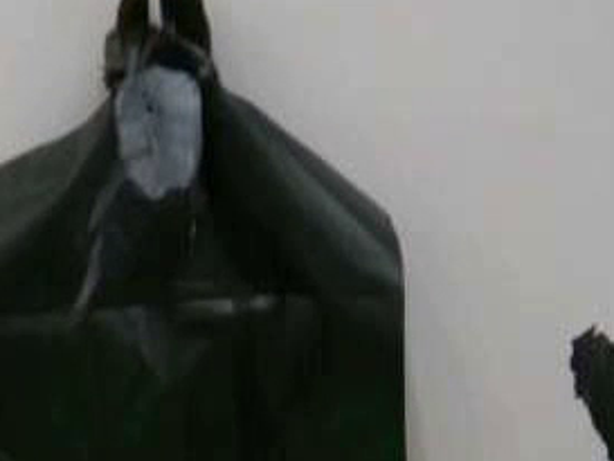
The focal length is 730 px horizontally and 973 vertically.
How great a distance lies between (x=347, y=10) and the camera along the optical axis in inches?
20.53

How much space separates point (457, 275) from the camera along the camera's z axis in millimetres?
542

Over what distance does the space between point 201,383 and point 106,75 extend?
6.54 inches

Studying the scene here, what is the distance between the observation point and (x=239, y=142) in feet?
1.546

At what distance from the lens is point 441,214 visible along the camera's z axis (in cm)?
53.7

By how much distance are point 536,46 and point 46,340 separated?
1.172 ft

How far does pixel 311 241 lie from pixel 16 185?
7.97 inches

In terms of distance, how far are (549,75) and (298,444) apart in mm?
250

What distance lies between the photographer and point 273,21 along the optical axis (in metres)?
0.520

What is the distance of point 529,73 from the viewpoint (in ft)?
1.739

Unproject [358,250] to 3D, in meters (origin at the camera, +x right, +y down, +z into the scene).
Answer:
(0.028, 0.010, 0.444)

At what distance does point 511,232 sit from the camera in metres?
0.540

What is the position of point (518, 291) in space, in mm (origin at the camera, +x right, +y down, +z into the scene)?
(145, 34, 544)

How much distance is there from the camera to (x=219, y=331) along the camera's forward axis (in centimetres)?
47.8

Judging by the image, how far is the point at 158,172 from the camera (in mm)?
468

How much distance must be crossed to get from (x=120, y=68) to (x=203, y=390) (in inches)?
6.64

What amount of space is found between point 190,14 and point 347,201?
0.135 m

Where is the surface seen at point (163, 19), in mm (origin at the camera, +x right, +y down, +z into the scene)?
(-94, -101, 476)
